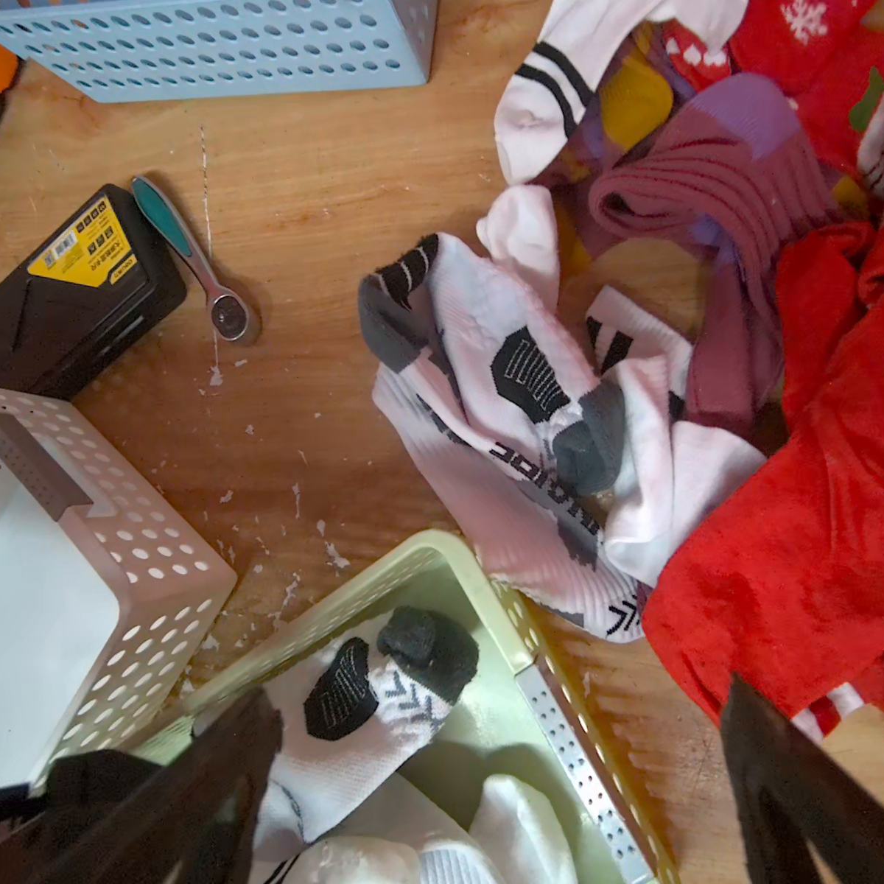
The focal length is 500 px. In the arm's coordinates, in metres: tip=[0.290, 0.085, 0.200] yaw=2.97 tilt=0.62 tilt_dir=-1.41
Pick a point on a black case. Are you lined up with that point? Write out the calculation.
Black case: at (42, 333)
Going straight down, the gripper lands at: (576, 580)
Gap right in the picture ≈ -0.368 m
Gap up in the picture ≈ 0.142 m
Picture right, in the arm's axes = (cos(yaw), sin(yaw)) = (cos(2.97), sin(2.97)) = (-0.985, 0.171)
Picture up, in the arm's axes = (-sin(yaw), cos(yaw)) = (-0.171, -0.985)
Move = gap right · picture right + gap up · picture up = -0.368 · (-0.985, 0.171) + 0.142 · (-0.171, -0.985) = (0.338, -0.203) m
Goal = tip + move = (0.290, 0.085) + (0.338, -0.203) = (0.628, -0.118) m
Distance to move = √(0.338² + (-0.203)²) = 0.394 m
Lined up (within 0.02 m)? 0.394 ≥ 0.02, so no
